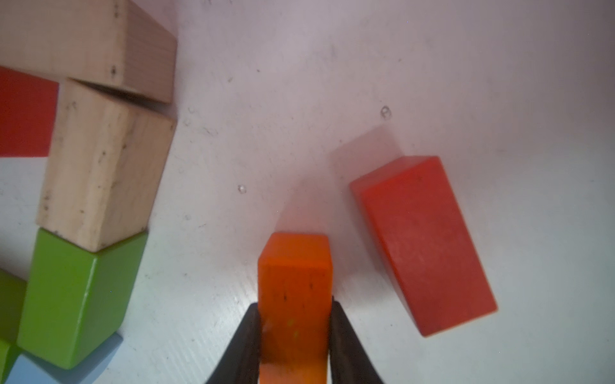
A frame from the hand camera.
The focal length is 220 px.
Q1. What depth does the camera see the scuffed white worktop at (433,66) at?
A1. Approximately 9.7 centimetres

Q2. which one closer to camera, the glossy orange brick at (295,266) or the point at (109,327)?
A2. The glossy orange brick at (295,266)

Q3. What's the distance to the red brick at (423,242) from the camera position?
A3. Approximately 8.3 centimetres

